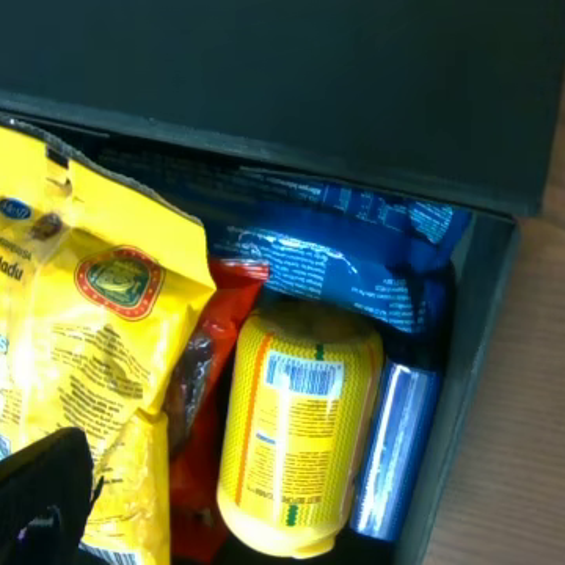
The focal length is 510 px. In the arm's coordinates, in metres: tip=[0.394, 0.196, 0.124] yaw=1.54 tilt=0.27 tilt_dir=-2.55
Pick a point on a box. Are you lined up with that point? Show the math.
Box: at (390, 94)
Going straight down, the gripper lands at: (374, 318)
Error right in the image ≈ 0.006 m
Error up in the image ≈ 0.074 m
Image right, in the arm's axes = (cos(yaw), sin(yaw)) = (cos(1.54), sin(1.54)) = (0.031, 1.000)
Image up, in the arm's axes = (-sin(yaw), cos(yaw)) = (-1.000, 0.031)
Move = error right * image right + error up * image up = 0.006 * (0.031, 1.000) + 0.074 * (-1.000, 0.031) = (-0.074, 0.008) m
Goal = tip + move = (0.394, 0.196) + (-0.074, 0.008) = (0.320, 0.204) m
Length of the move = sqrt((-0.074)^2 + 0.008^2) = 0.074 m
Lined up (within 0.02 m)? 0.074 >= 0.02, so no
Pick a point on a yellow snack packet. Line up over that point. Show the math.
Yellow snack packet: at (90, 283)
Going straight down, the gripper lands at: (374, 318)
Error right in the image ≈ -0.087 m
Error up in the image ≈ 0.019 m
Image right, in the arm's axes = (cos(yaw), sin(yaw)) = (cos(1.54), sin(1.54)) = (0.031, 1.000)
Image up, in the arm's axes = (-sin(yaw), cos(yaw)) = (-1.000, 0.031)
Move = error right * image right + error up * image up = -0.087 * (0.031, 1.000) + 0.019 * (-1.000, 0.031) = (-0.022, -0.086) m
Goal = tip + move = (0.394, 0.196) + (-0.022, -0.086) = (0.372, 0.110) m
Length of the move = sqrt((-0.022)^2 + (-0.086)^2) = 0.089 m
Lined up already (within 0.02 m)? 0.089 >= 0.02, so no
